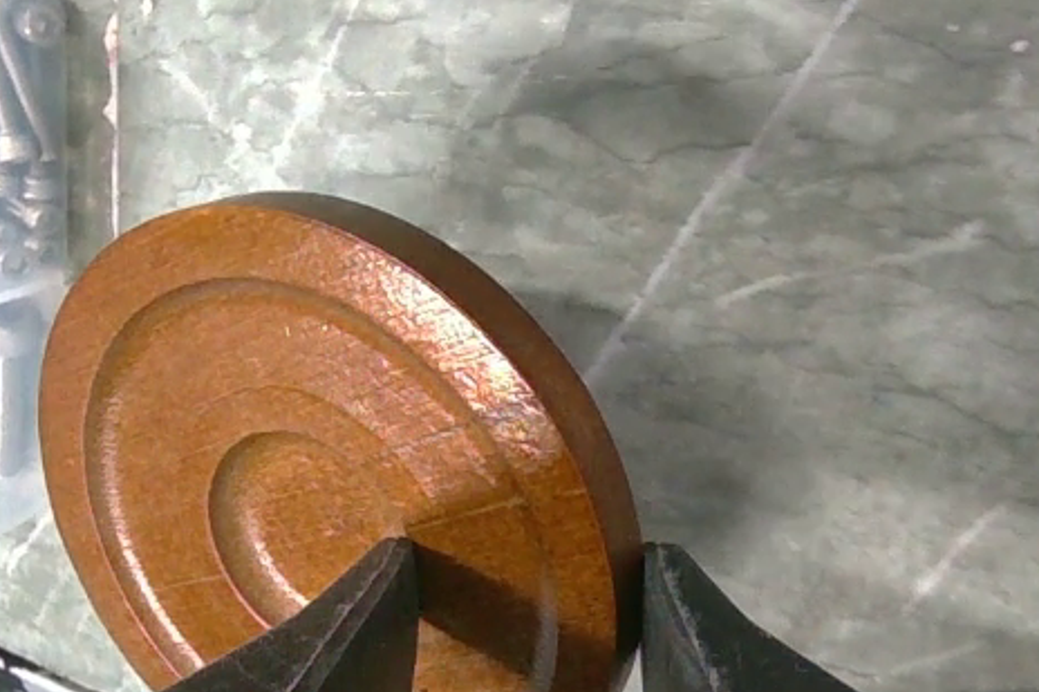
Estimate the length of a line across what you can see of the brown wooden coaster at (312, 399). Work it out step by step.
True span: about 10.3 cm
Opposite edges: (57, 323), (627, 657)
Span in the image = sqrt((627 - 57)^2 + (657 - 323)^2) = 661 px
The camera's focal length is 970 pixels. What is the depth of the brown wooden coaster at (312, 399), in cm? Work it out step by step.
Depth = focal length * true span / span in the image = 970 * 10.3 / 661 = 15.1 cm
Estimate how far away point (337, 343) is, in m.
0.135
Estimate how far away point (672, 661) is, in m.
0.099
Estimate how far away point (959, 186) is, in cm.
16.0
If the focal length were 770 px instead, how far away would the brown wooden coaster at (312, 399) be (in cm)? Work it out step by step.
Depth = focal length * true span / span in the image = 770 * 10.3 / 661 = 12.0 cm
